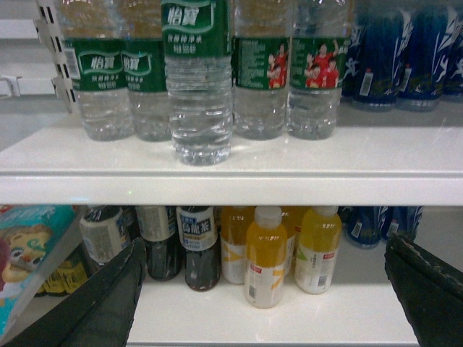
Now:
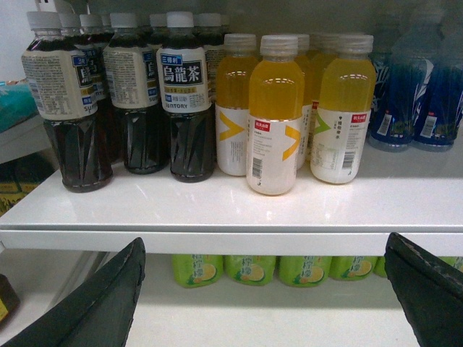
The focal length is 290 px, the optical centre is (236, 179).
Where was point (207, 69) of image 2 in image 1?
[214, 218]
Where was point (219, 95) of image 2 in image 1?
[223, 232]
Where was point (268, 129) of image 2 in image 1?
[260, 272]
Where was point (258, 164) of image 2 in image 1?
[253, 290]
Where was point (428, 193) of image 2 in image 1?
[384, 303]
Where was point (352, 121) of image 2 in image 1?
[324, 258]
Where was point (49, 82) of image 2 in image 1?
[99, 240]
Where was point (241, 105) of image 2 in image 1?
[240, 242]
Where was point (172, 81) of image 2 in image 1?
[188, 232]
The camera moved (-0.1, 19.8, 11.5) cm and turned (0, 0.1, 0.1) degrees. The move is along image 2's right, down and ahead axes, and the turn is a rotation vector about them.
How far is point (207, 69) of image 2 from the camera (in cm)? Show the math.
Same point in image 1: (214, 218)
Lens distortion: small
Without the rotation = (214, 218) rotated by (0, -0.1, -0.1) degrees = (214, 218)
Parallax in y = 218 - 69 = 149 px
Pixels from centre = 218 - 179 = 39 px
Depth = (focal length * move down - pixels from centre * move ahead) / parallax = (290 * 19.8 - 39 * 11.5) / 149 = (5742 - 448.5) / 149 = 5293.5 / 149 = 35.5 cm
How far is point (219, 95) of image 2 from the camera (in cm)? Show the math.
Same point in image 1: (223, 232)
Lens distortion: small
Without the rotation = (223, 232) rotated by (0, -0.1, -0.1) degrees = (223, 232)
Parallax in y = 232 - 95 = 137 px
Pixels from centre = 232 - 179 = 53 px
Depth = (focal length * move down - pixels from centre * move ahead) / parallax = (290 * 19.8 - 53 * 11.5) / 137 = (5742 - 609.5) / 137 = 5132.5 / 137 = 37.5 cm
